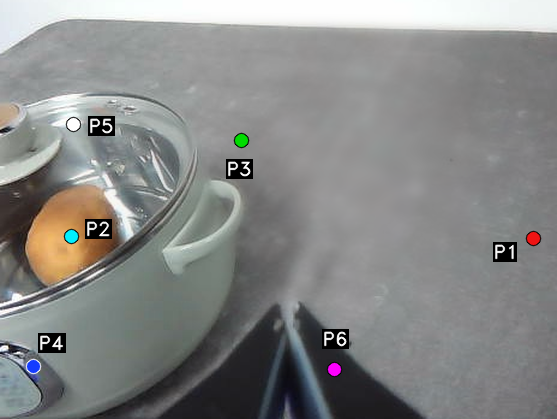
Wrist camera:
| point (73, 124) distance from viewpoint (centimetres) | 47.0 |
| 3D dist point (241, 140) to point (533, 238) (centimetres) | 33.2 |
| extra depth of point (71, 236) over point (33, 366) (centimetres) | 7.2 |
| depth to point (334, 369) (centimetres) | 9.5 |
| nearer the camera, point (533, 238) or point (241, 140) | point (533, 238) |
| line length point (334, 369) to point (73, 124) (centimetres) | 43.0 |
